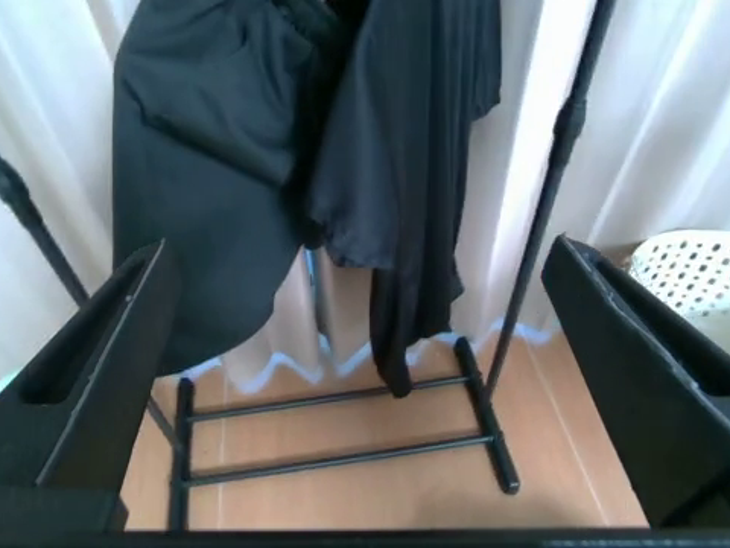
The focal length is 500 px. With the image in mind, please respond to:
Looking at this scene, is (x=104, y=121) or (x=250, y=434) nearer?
(x=104, y=121)

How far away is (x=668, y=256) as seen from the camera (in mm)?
1146

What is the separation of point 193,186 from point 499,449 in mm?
984

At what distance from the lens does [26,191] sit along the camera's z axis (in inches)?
23.94

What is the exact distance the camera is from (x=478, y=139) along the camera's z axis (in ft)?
2.989

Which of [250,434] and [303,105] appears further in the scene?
[250,434]

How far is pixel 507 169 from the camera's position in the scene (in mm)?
928

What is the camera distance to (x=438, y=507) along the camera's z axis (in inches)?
43.90

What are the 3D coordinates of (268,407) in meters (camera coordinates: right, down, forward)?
(-0.255, 0.349, 1.283)

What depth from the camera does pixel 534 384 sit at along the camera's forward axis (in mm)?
1340

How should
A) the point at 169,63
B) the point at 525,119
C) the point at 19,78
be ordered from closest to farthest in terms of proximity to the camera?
the point at 169,63 → the point at 19,78 → the point at 525,119

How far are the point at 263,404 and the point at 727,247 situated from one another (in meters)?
1.150

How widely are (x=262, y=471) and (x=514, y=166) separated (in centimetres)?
87.9

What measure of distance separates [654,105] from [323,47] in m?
0.694

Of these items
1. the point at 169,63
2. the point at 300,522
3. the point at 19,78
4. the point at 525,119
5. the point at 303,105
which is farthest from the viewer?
the point at 300,522

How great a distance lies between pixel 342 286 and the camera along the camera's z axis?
112.4 cm

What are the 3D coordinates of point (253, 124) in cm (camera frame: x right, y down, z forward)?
(-10.5, -14.0, 45.7)

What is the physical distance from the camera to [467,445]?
121.6cm

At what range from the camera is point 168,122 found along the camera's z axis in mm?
420

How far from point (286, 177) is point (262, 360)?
2.899ft

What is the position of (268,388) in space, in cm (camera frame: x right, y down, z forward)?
(-26.5, 31.3, 133.4)

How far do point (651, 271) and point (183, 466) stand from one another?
118.7cm
